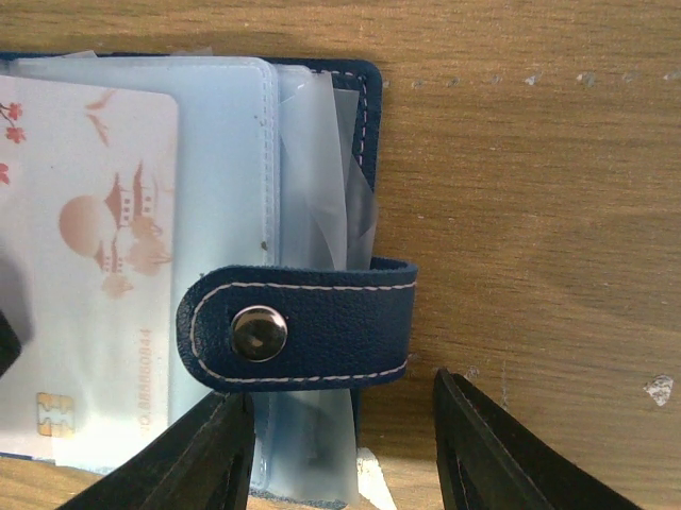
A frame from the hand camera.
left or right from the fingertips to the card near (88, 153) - left
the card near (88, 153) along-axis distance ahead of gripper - 11 mm
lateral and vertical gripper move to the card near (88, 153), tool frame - left 51 mm, up 54 mm
